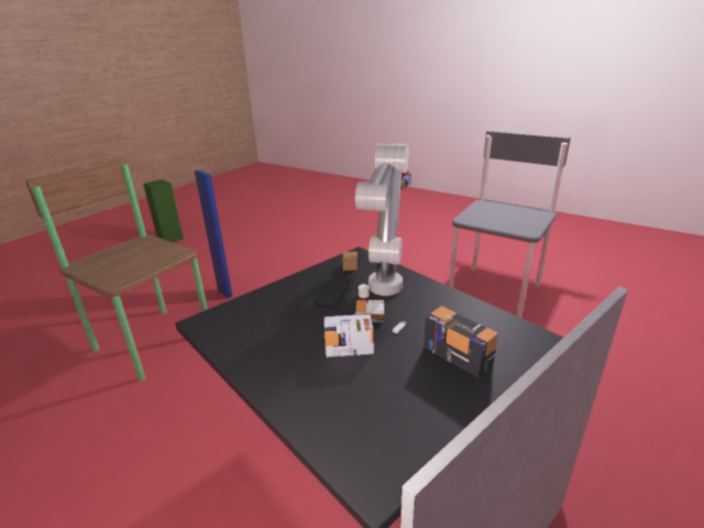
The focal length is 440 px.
range to the point at column 488, row 333 - 102.6 cm
range to the box at column 460, row 341 - 103.6 cm
range to the point at column 385, row 271 - 135.1 cm
